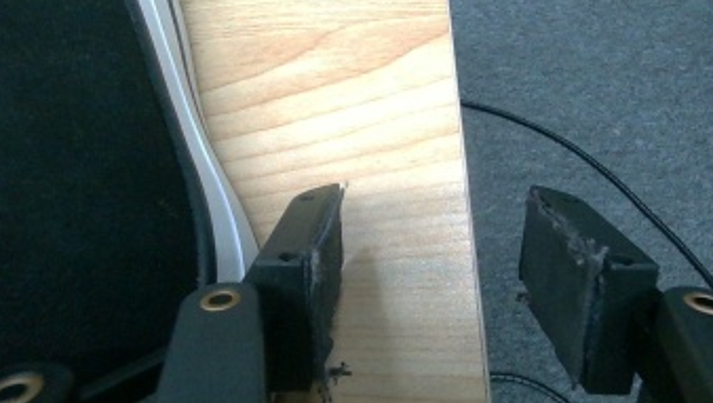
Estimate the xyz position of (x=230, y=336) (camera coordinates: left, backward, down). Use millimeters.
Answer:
(16, -59, 17)

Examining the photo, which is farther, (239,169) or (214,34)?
(214,34)

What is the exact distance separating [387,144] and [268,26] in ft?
0.226

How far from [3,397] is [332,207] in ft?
0.176

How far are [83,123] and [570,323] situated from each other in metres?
0.108

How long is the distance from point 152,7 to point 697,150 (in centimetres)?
93.3

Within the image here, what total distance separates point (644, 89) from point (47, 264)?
1011 mm

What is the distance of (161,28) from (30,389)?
8.0 cm

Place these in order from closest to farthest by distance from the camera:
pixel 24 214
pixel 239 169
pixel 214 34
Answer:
pixel 24 214, pixel 239 169, pixel 214 34

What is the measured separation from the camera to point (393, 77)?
140 millimetres

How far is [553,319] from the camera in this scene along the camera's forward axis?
82mm

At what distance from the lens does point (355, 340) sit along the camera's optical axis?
0.338 feet

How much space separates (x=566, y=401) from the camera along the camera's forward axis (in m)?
0.674

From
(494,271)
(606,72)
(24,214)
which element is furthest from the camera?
(606,72)

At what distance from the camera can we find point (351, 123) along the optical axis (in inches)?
5.30

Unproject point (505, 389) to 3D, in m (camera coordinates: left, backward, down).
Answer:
(-0.235, -0.707, 0.296)

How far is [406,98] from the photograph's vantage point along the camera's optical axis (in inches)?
5.33

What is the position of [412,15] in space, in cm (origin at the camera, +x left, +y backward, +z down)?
(-1.9, -15.2, -6.2)

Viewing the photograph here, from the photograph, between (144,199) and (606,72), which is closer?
(144,199)

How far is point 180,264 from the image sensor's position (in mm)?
94

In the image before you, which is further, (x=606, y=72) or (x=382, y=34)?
(x=606, y=72)

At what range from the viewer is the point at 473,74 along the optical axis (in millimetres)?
954

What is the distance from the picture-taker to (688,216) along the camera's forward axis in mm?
721
